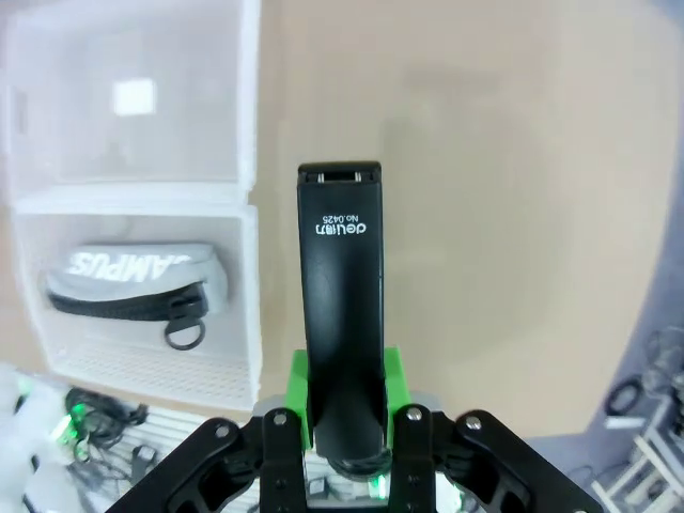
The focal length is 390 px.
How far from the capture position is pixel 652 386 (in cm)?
149.8

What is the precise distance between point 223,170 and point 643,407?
228.2cm

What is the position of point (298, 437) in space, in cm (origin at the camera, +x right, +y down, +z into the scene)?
(-1.2, 4.7, 9.6)

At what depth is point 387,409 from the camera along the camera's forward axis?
0.114 metres

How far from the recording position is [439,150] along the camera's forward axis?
0.355 meters

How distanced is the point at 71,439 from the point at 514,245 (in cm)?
90.5

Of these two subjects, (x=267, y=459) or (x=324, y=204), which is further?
(x=324, y=204)

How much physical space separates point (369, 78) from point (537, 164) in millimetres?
189

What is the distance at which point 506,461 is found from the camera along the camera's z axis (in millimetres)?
86

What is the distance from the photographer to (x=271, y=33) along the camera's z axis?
31.9 cm

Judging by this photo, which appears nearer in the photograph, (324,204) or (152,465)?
(324,204)

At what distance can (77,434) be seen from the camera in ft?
2.082

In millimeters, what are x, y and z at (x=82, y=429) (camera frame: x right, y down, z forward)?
(-557, 355, 638)

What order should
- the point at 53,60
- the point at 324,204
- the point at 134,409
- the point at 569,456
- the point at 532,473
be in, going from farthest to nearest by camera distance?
the point at 569,456 → the point at 134,409 → the point at 53,60 → the point at 324,204 → the point at 532,473

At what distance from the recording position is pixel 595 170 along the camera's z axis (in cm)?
35.2

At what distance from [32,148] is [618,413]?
7.712ft

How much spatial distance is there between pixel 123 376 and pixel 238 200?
27.2cm

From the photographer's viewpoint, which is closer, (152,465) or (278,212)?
(278,212)

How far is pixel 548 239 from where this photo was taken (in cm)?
38.2

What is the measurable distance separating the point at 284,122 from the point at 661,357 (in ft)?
6.826

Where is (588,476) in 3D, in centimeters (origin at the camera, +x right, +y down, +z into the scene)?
(144.8, 126.8, 171.9)

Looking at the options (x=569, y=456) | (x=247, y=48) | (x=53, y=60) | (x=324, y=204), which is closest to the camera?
(x=324, y=204)

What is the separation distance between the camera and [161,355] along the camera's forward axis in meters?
0.440
